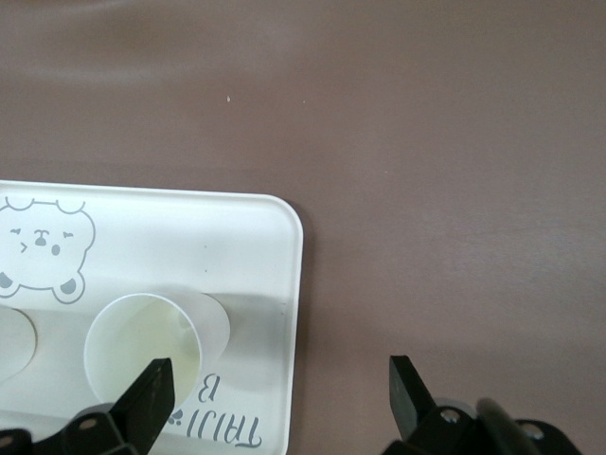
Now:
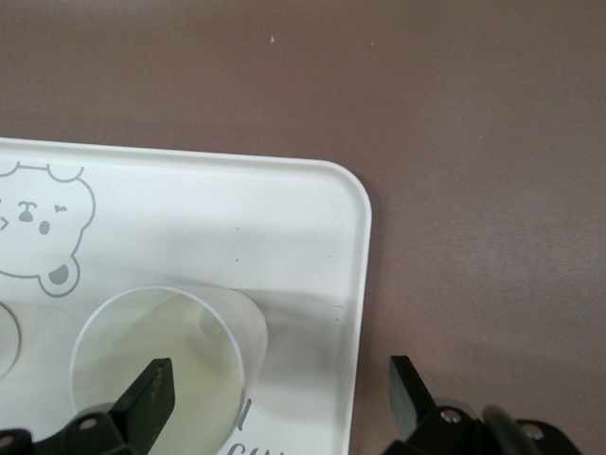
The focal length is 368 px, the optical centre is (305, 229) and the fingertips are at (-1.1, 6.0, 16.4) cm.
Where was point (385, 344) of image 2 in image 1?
[318, 332]
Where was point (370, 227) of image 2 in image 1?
[302, 243]
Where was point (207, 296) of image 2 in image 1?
[183, 299]
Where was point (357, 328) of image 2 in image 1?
[294, 320]
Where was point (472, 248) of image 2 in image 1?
[380, 257]
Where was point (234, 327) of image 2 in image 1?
[203, 323]
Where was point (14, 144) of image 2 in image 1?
[30, 186]
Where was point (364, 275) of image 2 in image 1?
[298, 280]
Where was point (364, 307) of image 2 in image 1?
[299, 304]
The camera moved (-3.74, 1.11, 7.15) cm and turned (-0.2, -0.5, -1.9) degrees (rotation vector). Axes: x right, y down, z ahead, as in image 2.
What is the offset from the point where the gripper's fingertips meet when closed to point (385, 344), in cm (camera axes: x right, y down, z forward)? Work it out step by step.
In image 1: (318, 332)
Lens distortion: small
Corrected for the turn = (318, 332) rotated by (0.2, 0.5, 1.9) degrees = (318, 331)
Disparity in x = 318 − 385 = -67 px
Pixels from centre = 318 − 305 = 13 px
Depth = (focal length × move right − pixels from centre × move ahead) / disparity = (368 × (-3.74) − 13 × 7.15) / (-67) = (-1376.32 − 92.95) / (-67) = -1469.27 / (-67) = 21.9 cm
Right of the camera = (x − centre x) × depth / focal length = (385 − 305) × 21.9 / 368 = 4.8 cm
Down from the camera = (y − centre y) × depth / focal length = (344 − 229) × 21.9 / 368 = 6.8 cm
Offset = (right, down, depth) − fingertips = (4.8, 6.8, 21.9) − (-1.1, 6.0, 16.4) = (5.9, 0.8, 5.5) cm
Between the fingers? no
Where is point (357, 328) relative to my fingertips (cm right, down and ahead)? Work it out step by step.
In image 1: (294, 320)
Lens distortion: small
Corrected for the turn = (294, 320) rotated by (0.2, 0.5, 1.9) degrees = (294, 318)
Disparity in x = 294 − 357 = -63 px
Pixels from centre = 294 − 305 = -11 px
Depth = (focal length × move right − pixels from centre × move ahead) / disparity = (368 × (-3.74) − (-11) × 7.15) / (-63) = (-1376.32 − (-78.65)) / (-63) = -1297.67 / (-63) = 20.6 cm
Right of the camera = (x − centre x) × depth / focal length = (357 − 305) × 20.6 / 368 = 2.9 cm
Down from the camera = (y − centre y) × depth / focal length = (328 − 229) × 20.6 / 368 = 5.5 cm
Offset = (right, down, depth) − fingertips = (2.9, 5.5, 20.6) − (-1.1, 6.0, 16.4) = (4.0, -0.5, 4.2) cm
Between the fingers? no
